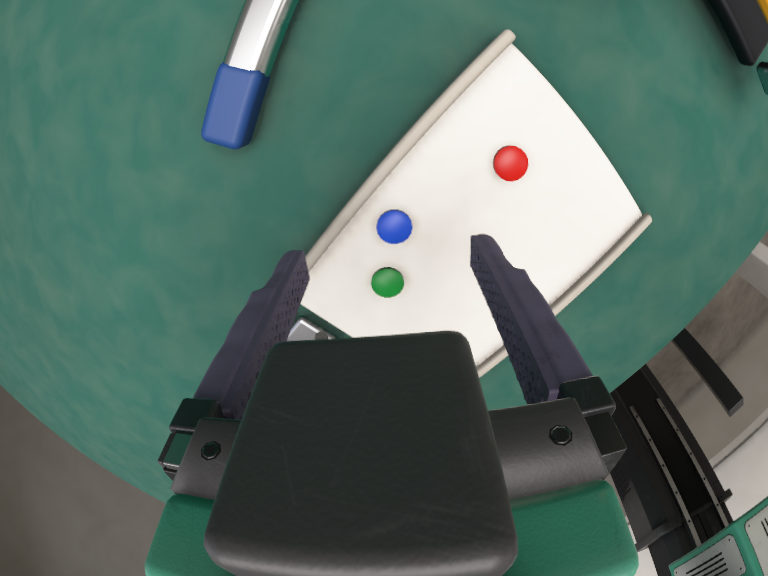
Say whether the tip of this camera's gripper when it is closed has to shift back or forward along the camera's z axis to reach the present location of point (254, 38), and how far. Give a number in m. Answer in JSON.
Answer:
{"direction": "back", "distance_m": 0.028}

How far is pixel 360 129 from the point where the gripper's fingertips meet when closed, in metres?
0.082

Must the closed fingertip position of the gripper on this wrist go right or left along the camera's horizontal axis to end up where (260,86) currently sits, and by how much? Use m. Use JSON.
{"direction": "left", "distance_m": 0.069}

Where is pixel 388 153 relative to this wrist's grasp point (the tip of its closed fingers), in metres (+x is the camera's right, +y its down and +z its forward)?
(0.001, -0.060, 0.015)

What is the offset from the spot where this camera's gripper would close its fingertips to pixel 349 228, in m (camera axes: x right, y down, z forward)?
(-0.023, -0.022, 0.043)

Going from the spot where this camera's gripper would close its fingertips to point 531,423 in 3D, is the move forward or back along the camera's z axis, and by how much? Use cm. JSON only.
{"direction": "back", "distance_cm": 11.1}

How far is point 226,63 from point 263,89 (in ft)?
0.089

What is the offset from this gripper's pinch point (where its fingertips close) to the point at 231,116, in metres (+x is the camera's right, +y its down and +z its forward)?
(-0.086, -0.079, -0.007)

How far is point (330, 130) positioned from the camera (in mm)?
188

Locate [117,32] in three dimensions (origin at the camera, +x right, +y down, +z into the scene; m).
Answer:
(-0.184, -0.176, 0.140)

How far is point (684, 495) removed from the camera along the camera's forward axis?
0.343 metres

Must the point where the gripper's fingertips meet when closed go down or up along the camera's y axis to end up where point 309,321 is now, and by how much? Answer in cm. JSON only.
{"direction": "down", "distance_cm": 4.0}

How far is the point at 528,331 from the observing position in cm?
9.6

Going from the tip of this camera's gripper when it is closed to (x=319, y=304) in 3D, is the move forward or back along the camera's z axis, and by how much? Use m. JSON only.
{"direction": "forward", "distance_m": 0.073}

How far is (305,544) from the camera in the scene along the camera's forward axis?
0.025 metres

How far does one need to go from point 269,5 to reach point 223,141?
8.1 centimetres

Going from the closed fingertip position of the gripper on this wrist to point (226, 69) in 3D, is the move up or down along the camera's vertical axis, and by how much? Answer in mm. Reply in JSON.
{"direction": "up", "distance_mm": 103}

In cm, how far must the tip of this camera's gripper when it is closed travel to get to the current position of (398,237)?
4.4

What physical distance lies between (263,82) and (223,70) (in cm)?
2.4

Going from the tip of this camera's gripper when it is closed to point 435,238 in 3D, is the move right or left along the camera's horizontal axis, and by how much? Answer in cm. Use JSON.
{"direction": "right", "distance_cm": 3.1}
